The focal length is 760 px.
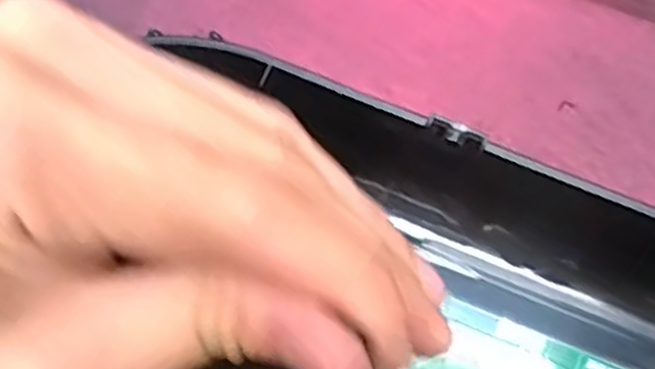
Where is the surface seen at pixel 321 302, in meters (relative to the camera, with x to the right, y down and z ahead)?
(-0.001, 0.019, 0.122)

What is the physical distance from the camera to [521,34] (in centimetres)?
26.0

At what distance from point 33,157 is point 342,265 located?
0.166 ft

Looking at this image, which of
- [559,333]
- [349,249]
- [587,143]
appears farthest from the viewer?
[587,143]

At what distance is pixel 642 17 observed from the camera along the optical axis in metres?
0.266

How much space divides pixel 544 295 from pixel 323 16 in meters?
0.112

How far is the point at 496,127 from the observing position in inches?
9.96

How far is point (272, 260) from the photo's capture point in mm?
118

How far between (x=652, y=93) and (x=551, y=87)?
32mm

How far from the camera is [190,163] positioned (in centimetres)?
11.4

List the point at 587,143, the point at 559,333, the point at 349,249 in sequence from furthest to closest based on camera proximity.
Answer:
the point at 587,143, the point at 559,333, the point at 349,249

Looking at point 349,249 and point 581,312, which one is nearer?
point 349,249

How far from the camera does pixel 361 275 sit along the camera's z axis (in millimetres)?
124

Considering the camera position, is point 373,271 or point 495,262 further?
point 495,262

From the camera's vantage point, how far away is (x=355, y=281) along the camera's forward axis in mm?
124

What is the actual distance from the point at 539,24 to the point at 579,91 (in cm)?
2.5

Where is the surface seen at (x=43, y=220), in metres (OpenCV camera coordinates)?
(-0.041, 0.005, 0.107)

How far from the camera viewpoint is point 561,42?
0.261 meters

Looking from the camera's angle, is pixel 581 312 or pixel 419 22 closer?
pixel 581 312

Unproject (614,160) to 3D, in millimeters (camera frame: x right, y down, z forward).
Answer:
(89, -8, 252)

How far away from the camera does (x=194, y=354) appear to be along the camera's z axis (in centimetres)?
13.1

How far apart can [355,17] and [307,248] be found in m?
0.154

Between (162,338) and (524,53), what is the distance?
0.175m
